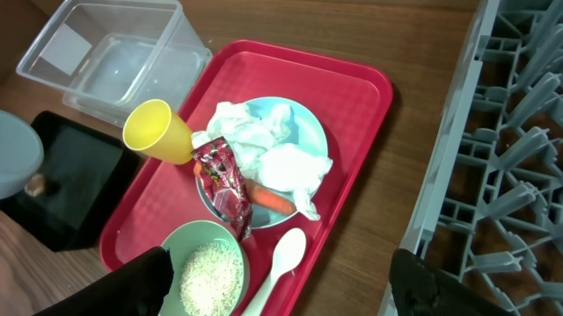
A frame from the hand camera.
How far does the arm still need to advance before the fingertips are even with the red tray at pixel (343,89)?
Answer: About 13.0 inches.
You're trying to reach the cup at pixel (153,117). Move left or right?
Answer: Left.
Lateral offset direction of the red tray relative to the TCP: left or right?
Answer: Right.
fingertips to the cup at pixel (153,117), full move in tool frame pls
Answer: Left 7.1 inches, down 1.7 inches and forward 12.5 inches.
